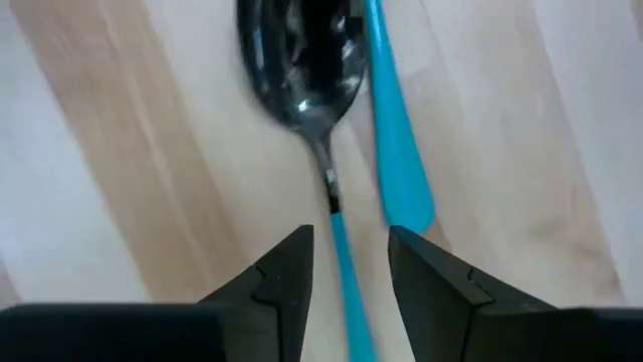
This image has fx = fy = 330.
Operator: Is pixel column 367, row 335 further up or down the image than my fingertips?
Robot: Down.
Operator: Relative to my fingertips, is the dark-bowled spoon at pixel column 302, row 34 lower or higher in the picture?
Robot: Higher.
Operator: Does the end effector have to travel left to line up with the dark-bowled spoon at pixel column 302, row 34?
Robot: Yes
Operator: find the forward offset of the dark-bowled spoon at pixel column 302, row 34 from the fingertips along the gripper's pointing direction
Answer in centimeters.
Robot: About 2.3 cm.
